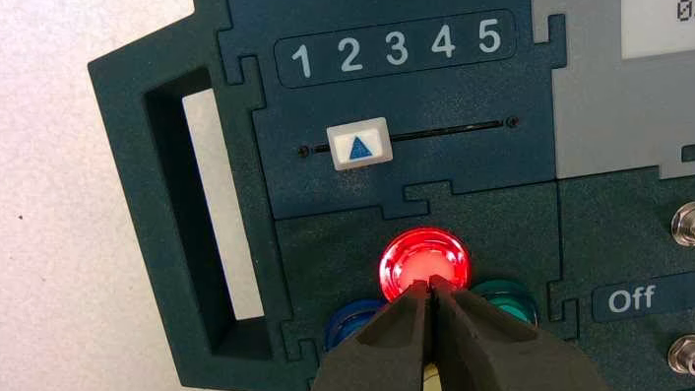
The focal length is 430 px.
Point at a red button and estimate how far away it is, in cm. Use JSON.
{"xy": [425, 259], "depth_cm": 14.9}
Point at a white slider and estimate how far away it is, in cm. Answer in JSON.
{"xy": [359, 144], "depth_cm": 12.8}
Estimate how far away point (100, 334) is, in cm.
24.8
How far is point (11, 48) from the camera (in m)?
0.210
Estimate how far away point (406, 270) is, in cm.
14.9
